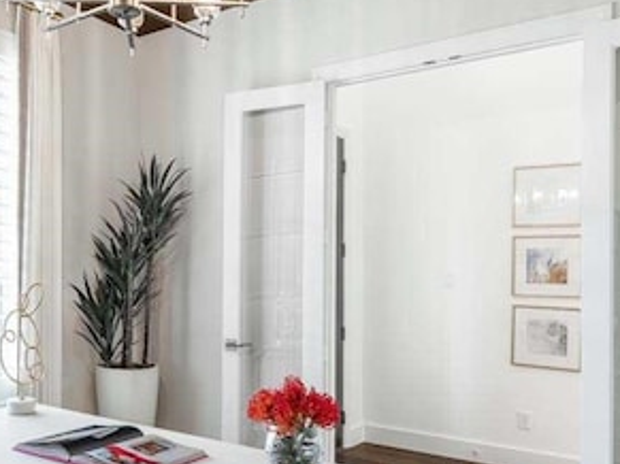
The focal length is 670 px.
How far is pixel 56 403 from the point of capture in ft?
11.6

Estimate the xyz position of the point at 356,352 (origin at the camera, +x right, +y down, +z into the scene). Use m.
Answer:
(0.34, 0.95, 5.36)

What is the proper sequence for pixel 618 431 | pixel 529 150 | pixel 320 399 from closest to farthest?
pixel 320 399 < pixel 618 431 < pixel 529 150

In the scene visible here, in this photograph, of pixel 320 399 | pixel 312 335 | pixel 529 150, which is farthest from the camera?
pixel 529 150

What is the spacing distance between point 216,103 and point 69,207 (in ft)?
3.64

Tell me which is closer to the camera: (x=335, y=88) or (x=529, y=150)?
(x=335, y=88)

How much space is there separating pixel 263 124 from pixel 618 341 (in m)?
2.09

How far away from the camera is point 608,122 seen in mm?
3063

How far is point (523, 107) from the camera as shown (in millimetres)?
4963

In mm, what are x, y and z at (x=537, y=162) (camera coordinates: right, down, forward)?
(1462, -446, 4889)

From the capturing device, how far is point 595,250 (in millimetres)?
3051

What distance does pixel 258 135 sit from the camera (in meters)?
3.98

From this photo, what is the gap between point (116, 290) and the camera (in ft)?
12.5

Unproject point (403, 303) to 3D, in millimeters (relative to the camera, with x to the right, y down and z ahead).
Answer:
(673, 553, 5308)

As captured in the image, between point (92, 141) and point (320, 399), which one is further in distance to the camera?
point (92, 141)

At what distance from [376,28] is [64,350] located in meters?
2.52

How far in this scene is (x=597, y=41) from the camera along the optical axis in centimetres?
312

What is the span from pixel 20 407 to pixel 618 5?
294 cm

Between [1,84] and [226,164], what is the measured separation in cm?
135

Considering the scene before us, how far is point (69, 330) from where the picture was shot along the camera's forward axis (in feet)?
12.5

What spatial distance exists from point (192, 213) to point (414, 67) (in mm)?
1533

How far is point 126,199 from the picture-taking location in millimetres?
4204

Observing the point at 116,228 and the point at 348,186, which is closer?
the point at 116,228
